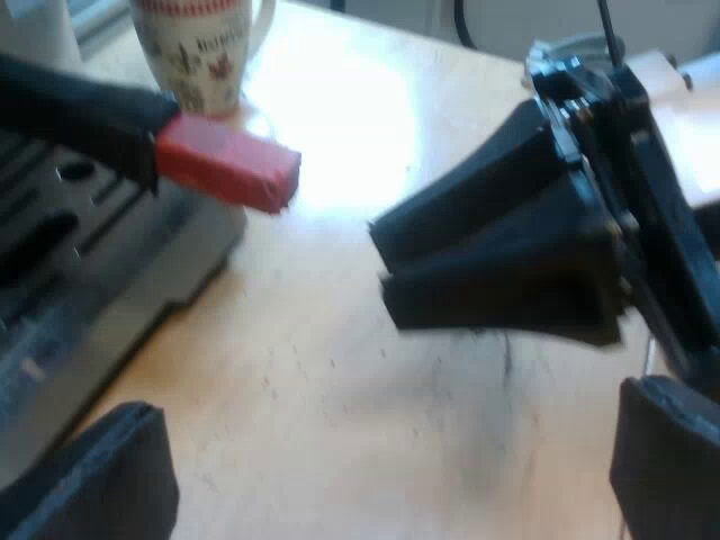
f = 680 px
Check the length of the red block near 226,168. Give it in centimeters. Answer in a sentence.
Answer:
In the real world, the longest dimension of the red block near 226,168 is about 4.9 cm.
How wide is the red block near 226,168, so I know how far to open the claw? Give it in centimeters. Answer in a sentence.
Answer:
To grasp the red block near 226,168, the gripper must open about 2.4 cm.
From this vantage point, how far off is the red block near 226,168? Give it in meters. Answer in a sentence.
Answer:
The distance between the lens and the red block near 226,168 is 0.227 m.
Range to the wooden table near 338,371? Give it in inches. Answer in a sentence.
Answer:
The wooden table near 338,371 has a depth from the camera of 14.2 in.
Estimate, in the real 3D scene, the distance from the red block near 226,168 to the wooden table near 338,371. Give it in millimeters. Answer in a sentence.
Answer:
The red block near 226,168 and the wooden table near 338,371 are 161 mm apart.
